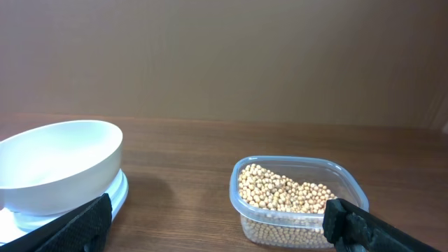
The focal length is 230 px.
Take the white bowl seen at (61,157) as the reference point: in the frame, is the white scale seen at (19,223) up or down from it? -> down
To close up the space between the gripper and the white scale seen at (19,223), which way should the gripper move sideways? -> left
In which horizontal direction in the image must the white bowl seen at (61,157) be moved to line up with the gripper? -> right
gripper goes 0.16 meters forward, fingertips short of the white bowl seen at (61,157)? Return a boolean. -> true
